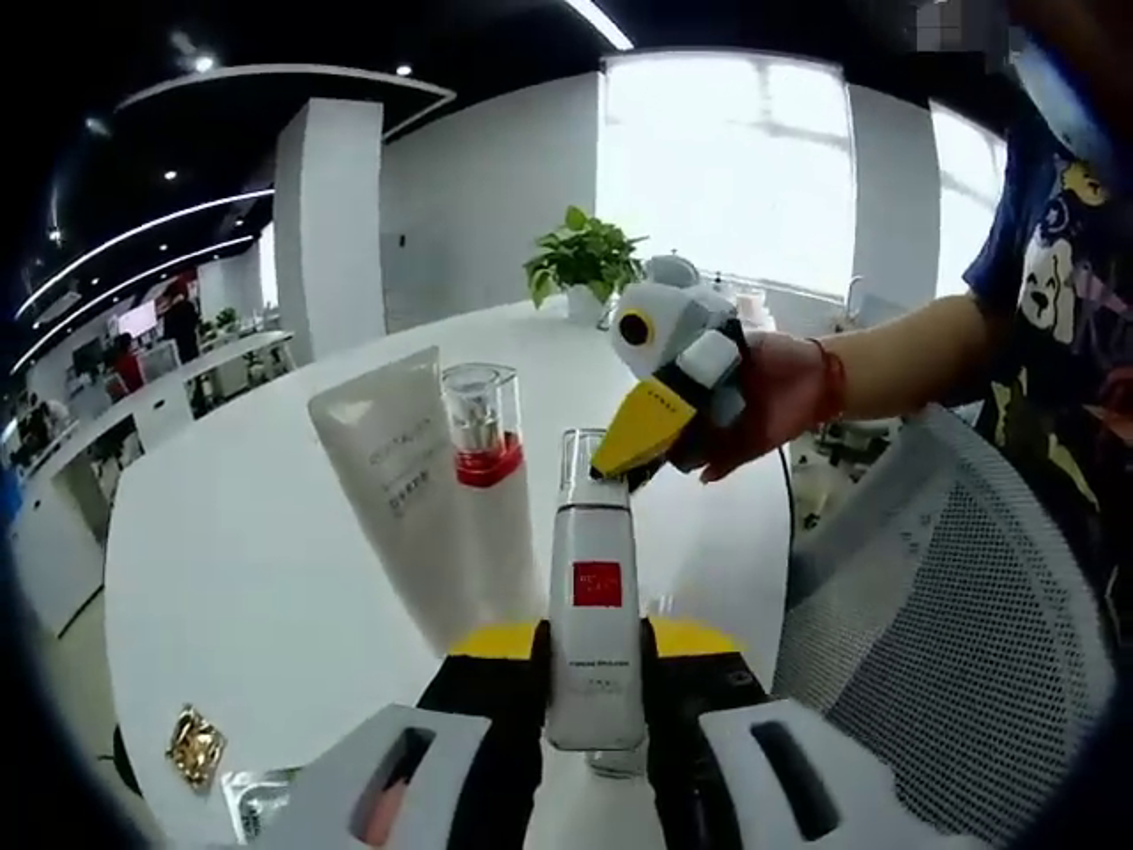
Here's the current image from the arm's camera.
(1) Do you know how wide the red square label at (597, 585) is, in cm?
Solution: 1.4cm
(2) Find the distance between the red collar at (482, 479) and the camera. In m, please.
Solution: 0.170m
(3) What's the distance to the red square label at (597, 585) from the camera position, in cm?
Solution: 10.8cm
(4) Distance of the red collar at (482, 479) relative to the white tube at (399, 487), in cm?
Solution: 5.1cm
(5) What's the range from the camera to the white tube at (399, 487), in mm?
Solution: 122mm
